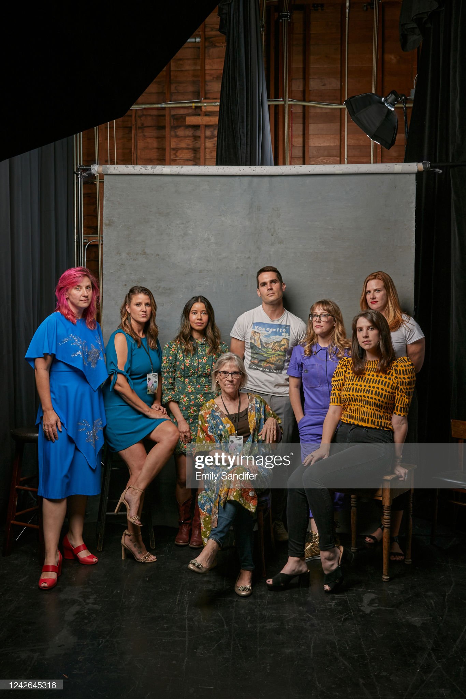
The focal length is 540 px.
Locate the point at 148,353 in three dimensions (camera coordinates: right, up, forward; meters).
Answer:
(-0.51, -0.02, 3.29)

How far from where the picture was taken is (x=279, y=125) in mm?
5570

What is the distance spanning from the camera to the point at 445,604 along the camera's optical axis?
2.48m

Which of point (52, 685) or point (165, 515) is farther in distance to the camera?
point (165, 515)

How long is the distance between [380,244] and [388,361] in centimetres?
99

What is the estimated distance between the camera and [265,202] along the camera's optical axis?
11.6 ft

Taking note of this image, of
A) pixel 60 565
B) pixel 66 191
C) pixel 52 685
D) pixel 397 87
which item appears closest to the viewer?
pixel 52 685

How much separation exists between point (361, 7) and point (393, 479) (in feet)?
16.6

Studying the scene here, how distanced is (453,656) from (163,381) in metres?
2.03

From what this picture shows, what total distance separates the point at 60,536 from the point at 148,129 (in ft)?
14.4

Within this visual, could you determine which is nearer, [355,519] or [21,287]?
[355,519]

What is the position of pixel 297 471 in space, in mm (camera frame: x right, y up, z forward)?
(337, -638, 2830)

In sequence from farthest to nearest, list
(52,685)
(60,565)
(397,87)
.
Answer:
(397,87) > (60,565) > (52,685)

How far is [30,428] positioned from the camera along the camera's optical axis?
3229 millimetres

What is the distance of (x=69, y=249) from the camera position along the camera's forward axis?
4879 millimetres

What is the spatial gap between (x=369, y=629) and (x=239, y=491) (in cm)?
80

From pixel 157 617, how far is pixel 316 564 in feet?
3.32

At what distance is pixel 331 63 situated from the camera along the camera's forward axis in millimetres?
5652

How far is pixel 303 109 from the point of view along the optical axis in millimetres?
5688

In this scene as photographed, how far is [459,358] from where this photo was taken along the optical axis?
11.4 feet

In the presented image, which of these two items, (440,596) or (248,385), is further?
(248,385)

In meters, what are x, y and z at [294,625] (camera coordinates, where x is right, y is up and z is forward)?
(0.26, -1.16, 2.29)

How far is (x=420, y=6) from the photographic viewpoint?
369 centimetres
